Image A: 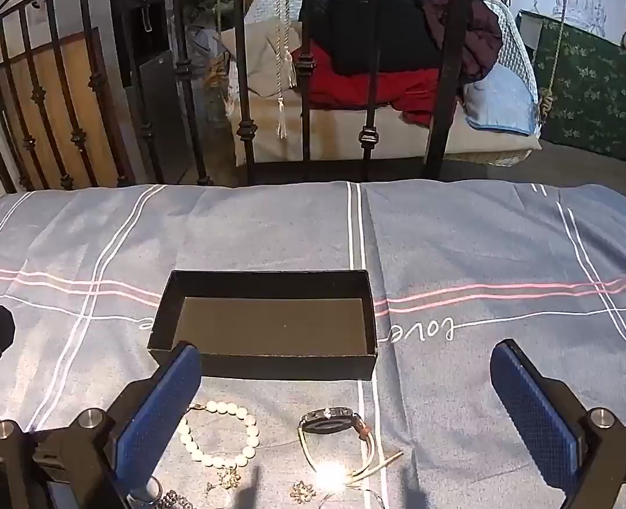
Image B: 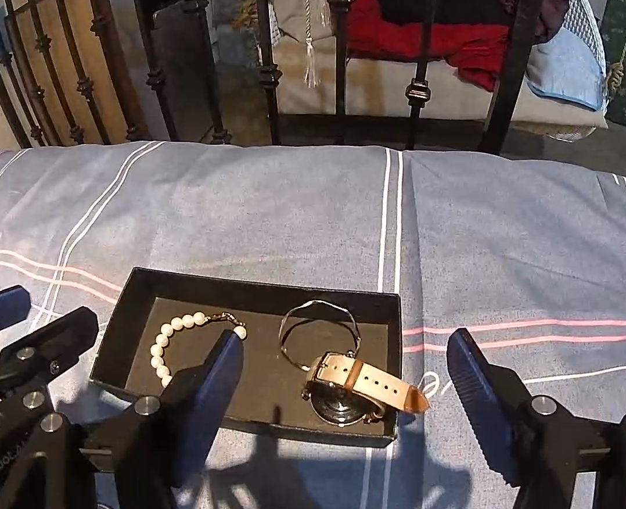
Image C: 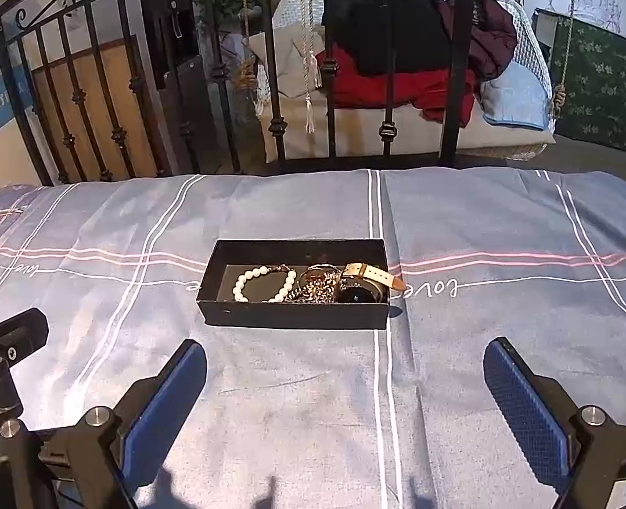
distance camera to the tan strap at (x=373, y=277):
0.343 meters
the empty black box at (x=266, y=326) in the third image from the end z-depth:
0.343 meters
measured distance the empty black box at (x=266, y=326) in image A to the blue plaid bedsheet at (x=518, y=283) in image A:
0.277 meters
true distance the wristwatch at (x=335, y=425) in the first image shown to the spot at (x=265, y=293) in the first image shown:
0.154 meters
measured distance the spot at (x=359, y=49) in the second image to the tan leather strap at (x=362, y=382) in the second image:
0.945 meters
